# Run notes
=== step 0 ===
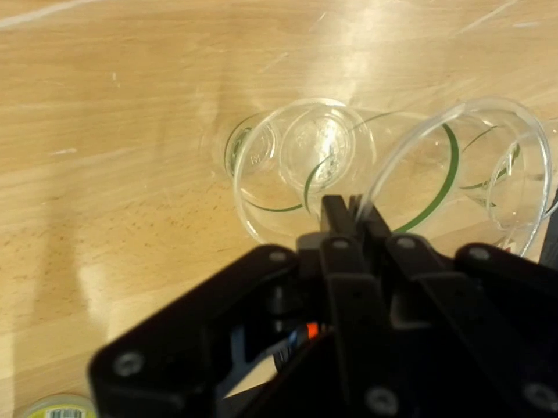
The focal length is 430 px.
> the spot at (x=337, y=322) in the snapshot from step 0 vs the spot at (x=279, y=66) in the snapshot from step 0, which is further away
the spot at (x=279, y=66) in the snapshot from step 0
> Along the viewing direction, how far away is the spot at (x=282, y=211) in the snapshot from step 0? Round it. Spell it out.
thirty-eight centimetres
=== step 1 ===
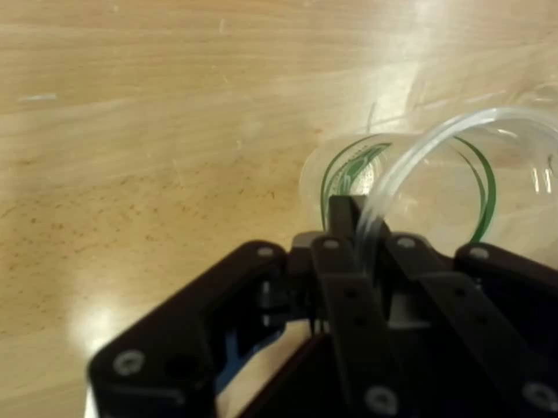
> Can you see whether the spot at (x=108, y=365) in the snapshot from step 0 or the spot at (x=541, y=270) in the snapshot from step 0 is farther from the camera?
the spot at (x=541, y=270) in the snapshot from step 0
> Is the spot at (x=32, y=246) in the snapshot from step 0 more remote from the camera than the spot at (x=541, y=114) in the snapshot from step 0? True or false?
false
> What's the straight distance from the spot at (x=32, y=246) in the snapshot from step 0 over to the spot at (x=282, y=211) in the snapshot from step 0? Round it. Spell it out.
twenty centimetres
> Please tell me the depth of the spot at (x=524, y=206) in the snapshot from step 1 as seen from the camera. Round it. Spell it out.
thirty-three centimetres
